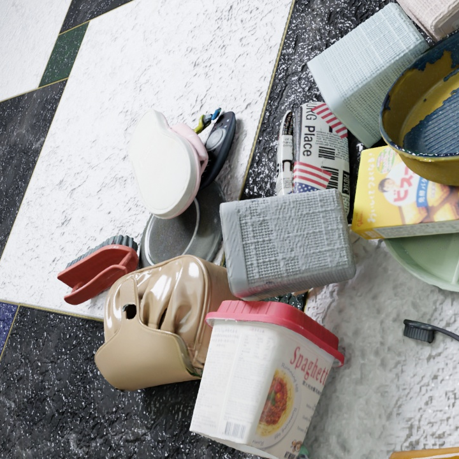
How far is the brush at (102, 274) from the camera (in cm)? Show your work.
Edges: (63, 298), (137, 251)
Physical size across the line of sight ≈ 12.7 cm
Size in pixels = √((137 − 63)² + (298 − 251)²) = 88 px
Focal length ≈ 580 px
Depth = focal length × physical size ÷ size in pixels = 580 × 12.7 ÷ 88 = 83.7 cm
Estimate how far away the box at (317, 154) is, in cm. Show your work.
Edges: (304, 103), (346, 219)
Physical size across the line of sight ≈ 14.2 cm
Size in pixels = √((346 − 304)² + (219 − 103)²) = 123 px
Depth = focal length × physical size ÷ size in pixels = 580 × 14.2 ÷ 123 = 67.0 cm
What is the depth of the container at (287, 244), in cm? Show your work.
Edges: (225, 253), (349, 237)
Physical size across the line of sight ≈ 12.1 cm
Size in pixels = √((349 − 225)² + (253 − 237)²) = 125 px
Depth = focal length × physical size ÷ size in pixels = 580 × 12.1 ÷ 125 = 56.1 cm
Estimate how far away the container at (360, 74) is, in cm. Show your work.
Edges: (331, 111), (427, 41)
Physical size across the line of sight ≈ 12.6 cm
Size in pixels = √((427 − 331)² + (111 − 41)²) = 119 px
Depth = focal length × physical size ÷ size in pixels = 580 × 12.6 ÷ 119 = 61.4 cm
